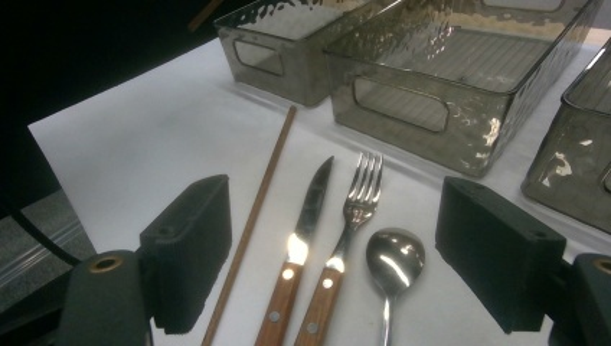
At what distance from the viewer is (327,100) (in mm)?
354

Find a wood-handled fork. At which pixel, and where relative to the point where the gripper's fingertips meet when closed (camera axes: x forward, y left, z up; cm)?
[359, 193], offset (13.7, -3.4, -1.0)

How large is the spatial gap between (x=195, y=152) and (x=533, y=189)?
0.295 meters

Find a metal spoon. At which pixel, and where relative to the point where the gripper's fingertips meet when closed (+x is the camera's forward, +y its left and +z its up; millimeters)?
(394, 258), offset (89, -48, -49)

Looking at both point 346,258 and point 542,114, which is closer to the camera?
point 346,258

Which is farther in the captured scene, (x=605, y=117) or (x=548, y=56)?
(x=548, y=56)

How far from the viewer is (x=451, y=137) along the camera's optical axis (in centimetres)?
23.0

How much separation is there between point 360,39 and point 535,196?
0.200 meters

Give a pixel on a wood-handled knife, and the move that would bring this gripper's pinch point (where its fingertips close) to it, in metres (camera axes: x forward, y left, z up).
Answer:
[311, 205], offset (0.132, 0.003, -0.019)

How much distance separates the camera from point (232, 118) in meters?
0.359

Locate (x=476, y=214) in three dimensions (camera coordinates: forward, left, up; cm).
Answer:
(8.2, -4.5, -1.1)

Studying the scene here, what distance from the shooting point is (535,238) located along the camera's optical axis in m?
0.065

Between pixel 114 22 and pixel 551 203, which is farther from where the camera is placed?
pixel 114 22

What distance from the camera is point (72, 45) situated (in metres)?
0.930

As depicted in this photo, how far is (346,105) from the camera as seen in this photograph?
0.293 meters

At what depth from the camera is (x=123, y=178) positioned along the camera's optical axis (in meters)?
0.314

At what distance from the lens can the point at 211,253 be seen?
85mm

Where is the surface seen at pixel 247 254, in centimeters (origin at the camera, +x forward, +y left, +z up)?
(22.8, 4.2, -5.9)

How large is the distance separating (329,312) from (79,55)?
113.4 cm

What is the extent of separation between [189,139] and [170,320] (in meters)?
0.298
